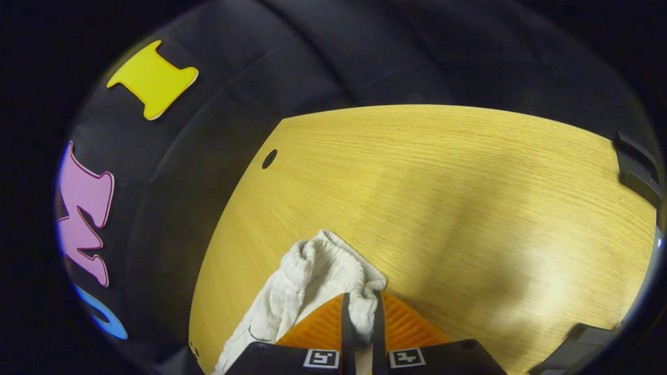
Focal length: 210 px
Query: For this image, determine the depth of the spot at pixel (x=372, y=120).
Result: 26.2 centimeters
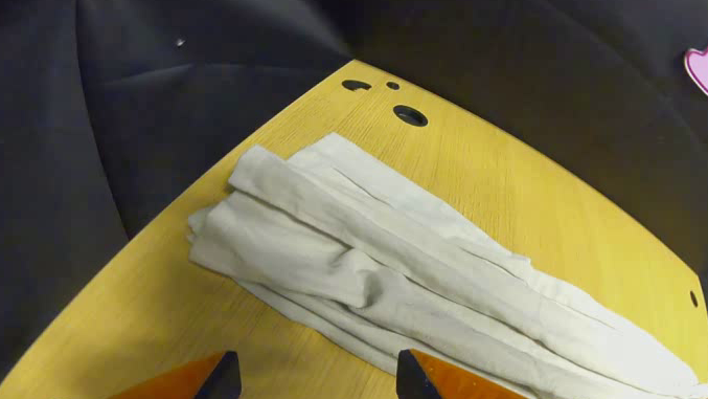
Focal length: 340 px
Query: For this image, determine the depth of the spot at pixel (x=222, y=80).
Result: 55.6 centimeters
